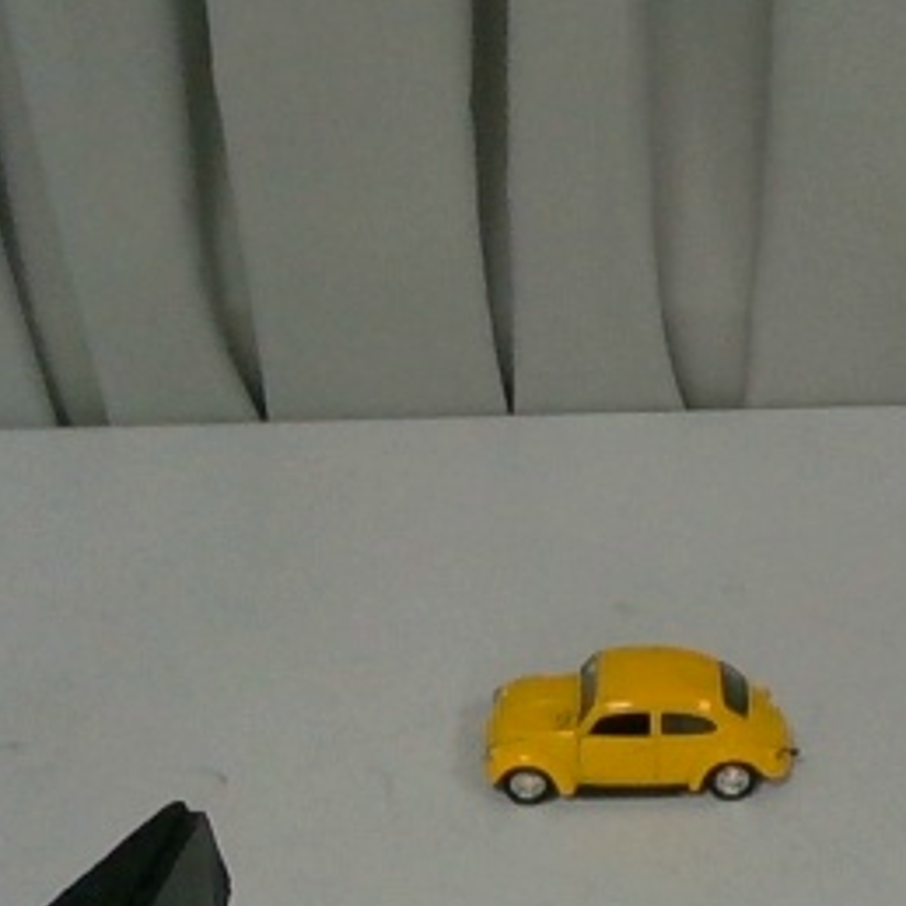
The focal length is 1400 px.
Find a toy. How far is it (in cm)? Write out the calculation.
Position in the image: (655, 718)
Edges: (487, 727), (784, 722)
Apparent span = √((784 - 487)² + (727 - 722)²) = 297 px
Real span ≈ 10.1 cm
Depth = focal length · real span / apparent span = 1400 · 10.1 / 297 = 47.6 cm
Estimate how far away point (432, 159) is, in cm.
60.2
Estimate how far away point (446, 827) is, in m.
0.471
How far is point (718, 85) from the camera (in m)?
0.609
